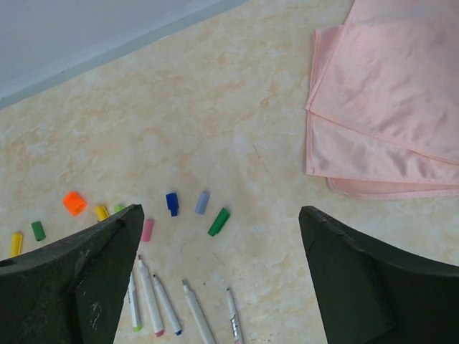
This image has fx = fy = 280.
Q: left/right distance from the fingertips to the blue cap at (199, 209)
Tell me briefly.
A: Best guess: 0.038 meters left.
Q: Should the hand be moved left or right to match up with the pink cap at (150, 221)? Tell me briefly.
A: I'd say left.
Q: Please say if the pink cloth at (383, 105) is on the left or right of the tool. Tell me briefly.
A: The answer is right.
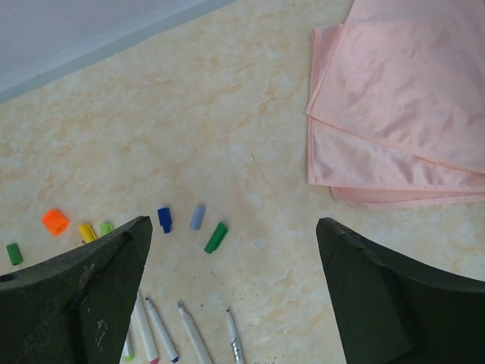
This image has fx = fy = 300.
Q: left/right distance from the fingertips to the blue cap at (198, 218)
Tell me briefly.
A: Best guess: 0.054 meters left.
Q: Should the hand be moved left or right to match up with the pink cloth at (396, 110)? Tell me briefly.
A: I'd say right.
